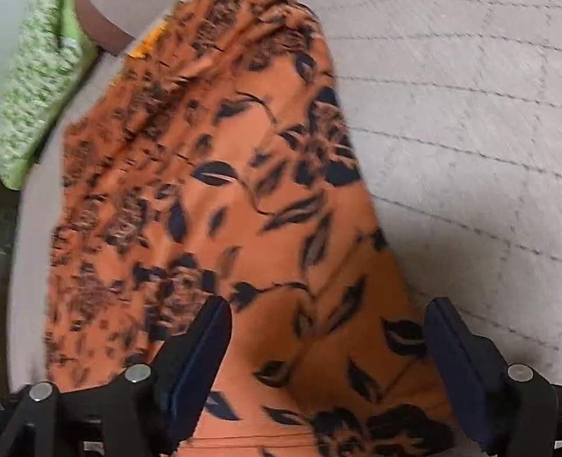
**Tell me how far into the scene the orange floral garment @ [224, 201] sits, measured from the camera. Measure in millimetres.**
Around 235 millimeters.

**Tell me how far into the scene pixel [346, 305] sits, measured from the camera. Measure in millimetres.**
Around 162 millimeters.

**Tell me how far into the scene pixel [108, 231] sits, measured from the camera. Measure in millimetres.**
Around 347 millimeters.

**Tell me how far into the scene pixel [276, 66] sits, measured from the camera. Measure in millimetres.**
Around 234 millimeters.

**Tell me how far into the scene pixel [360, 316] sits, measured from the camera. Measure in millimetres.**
Around 156 millimeters.

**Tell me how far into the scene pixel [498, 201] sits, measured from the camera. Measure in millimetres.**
Around 130 millimeters.

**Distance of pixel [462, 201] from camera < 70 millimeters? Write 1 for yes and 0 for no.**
0

